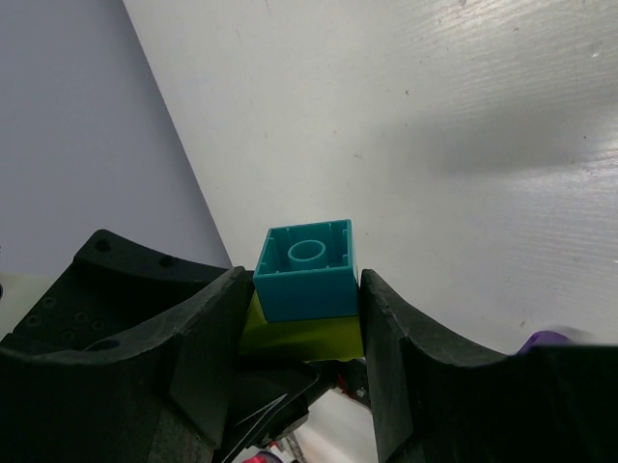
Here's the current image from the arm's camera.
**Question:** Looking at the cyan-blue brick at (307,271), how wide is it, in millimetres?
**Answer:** 33

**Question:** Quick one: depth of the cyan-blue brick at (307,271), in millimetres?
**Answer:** 123

